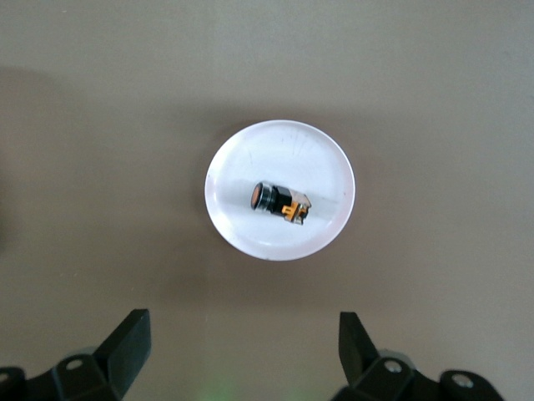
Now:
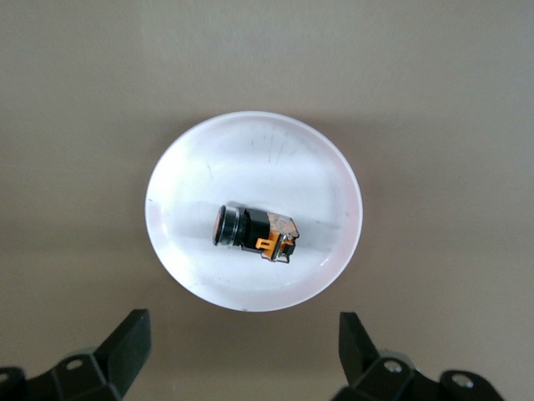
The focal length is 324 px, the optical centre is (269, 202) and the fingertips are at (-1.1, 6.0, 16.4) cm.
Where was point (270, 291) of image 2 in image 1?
[287, 246]
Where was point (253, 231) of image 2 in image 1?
[281, 201]
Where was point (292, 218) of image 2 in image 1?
[305, 194]
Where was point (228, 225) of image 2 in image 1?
[264, 196]
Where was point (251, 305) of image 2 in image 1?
[272, 255]
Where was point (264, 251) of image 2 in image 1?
[286, 215]
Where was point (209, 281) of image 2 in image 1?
[244, 236]
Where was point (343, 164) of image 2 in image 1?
[344, 159]
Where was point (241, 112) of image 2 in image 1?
[277, 120]
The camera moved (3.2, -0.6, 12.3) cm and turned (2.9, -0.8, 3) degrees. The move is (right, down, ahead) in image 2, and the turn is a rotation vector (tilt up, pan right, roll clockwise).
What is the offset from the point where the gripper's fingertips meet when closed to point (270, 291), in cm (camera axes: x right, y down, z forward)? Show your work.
Same point in image 1: (287, 246)
Lens distortion: small
With the camera's turn undone = (287, 246) rotated by (-2.9, 0.8, -3) degrees = (294, 262)
Disparity in y = 262 − 291 = -29 px
Pixels from centre = 262 − 202 = 60 px
Depth = (focal length × move down − pixels from centre × move ahead) / disparity = (324 × (-0.6) − 60 × 12.3) / (-29) = (-194.4 − 738) / (-29) = -932.4 / (-29) = 32.2 cm
Right of the camera = (x − centre x) × depth / focal length = (270 − 269) × 32.2 / 324 = 0.1 cm
Down from the camera = (y − centre y) × depth / focal length = (291 − 202) × 32.2 / 324 = 8.8 cm
From the fingertips = (right, down, depth) − fingertips = (0.1, 8.8, 32.2) − (-1.1, 6.0, 16.4) = (1.2, 2.8, 15.8) cm
Is that point where the fingertips would close? no
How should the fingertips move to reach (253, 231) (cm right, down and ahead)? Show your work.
Same point in image 1: (281, 201)
Lens distortion: small
With the camera's turn undone = (281, 201) rotated by (-2.9, 0.8, -3) degrees = (286, 217)
Disparity in x = 286 − 253 = 33 px
Pixels from centre = 286 − 269 = 17 px
Depth = (focal length × move right − pixels from centre × move ahead) / disparity = (324 × 3.2 − 17 × 12.3) / 33 = (1036.8 − 209.1) / 33 = 827.7 / 33 = 25.1 cm
Right of the camera = (x − centre x) × depth / focal length = (253 − 269) × 25.1 / 324 = -1.2 cm
Down from the camera = (y − centre y) × depth / focal length = (231 − 202) × 25.1 / 324 = 2.2 cm
From the fingertips = (right, down, depth) − fingertips = (-1.2, 2.2, 25.1) − (-1.1, 6.0, 16.4) = (-0.1, -3.8, 8.7) cm
Is that point where the fingertips would close? no
